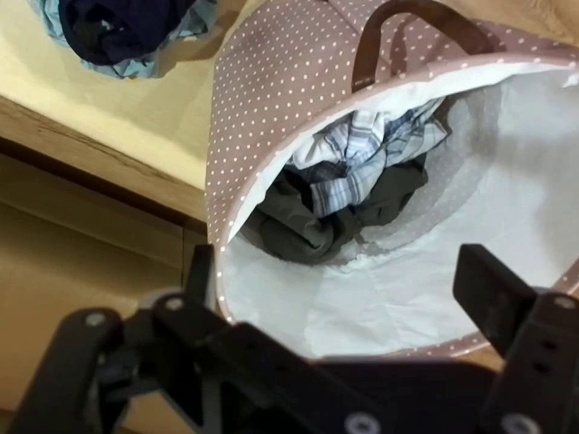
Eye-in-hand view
Which of the blue-and-white plaid shirt @ (363,158) and the spot at pixel (224,326) is at the front, depth-wise?
(A) the spot at pixel (224,326)
(B) the blue-and-white plaid shirt @ (363,158)
Answer: (A) the spot at pixel (224,326)
what is distance of the spot at pixel (150,34) to the camera
(A) 12.5 centimetres
(B) 122.6 centimetres
(C) 26.8 centimetres
(D) 57.3 centimetres
Answer: (D) 57.3 centimetres
Distance of the spot at pixel (284,195) from camera < 28 centimetres?
(A) No
(B) Yes
Answer: (A) No
How far away does the spot at pixel (89,69) sit from the point where this was shot?
(A) 8.2 centimetres
(B) 69.5 centimetres
(C) 16.6 centimetres
(D) 34.0 centimetres
Answer: (B) 69.5 centimetres
Is the separation between the spot at pixel (20,206) and the camera under 40 centimetres?
(A) No
(B) Yes
Answer: (A) No
how far is it the blue-and-white plaid shirt @ (363,158) to the spot at pixel (20,206)
(A) 46.4 centimetres
(B) 79.2 centimetres
(C) 135.1 centimetres
Answer: (B) 79.2 centimetres
What's the camera depth reading for the spot at pixel (22,161)?
(A) 122.6 centimetres
(B) 233.6 centimetres
Answer: (A) 122.6 centimetres
